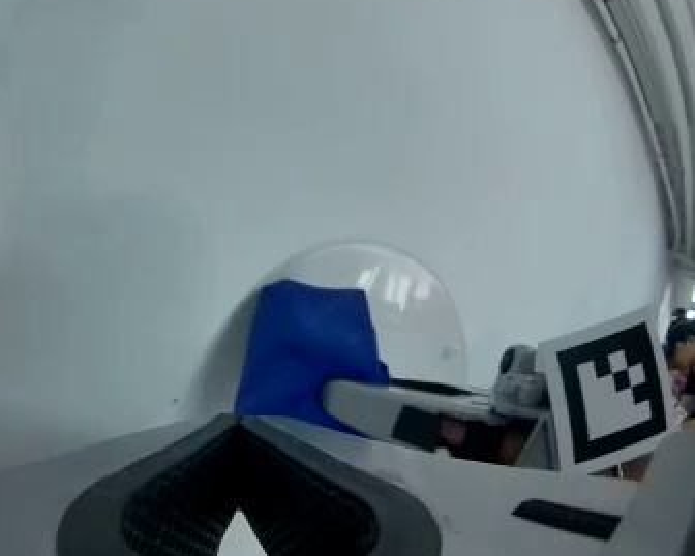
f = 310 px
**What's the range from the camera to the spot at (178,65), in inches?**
I'd say 14.8 in.

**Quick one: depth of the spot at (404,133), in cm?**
Around 65.7 cm.

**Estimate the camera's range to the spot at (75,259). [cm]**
Looks like 36.1 cm.

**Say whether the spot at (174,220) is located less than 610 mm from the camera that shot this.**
Yes

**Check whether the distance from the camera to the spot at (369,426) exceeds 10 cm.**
Yes

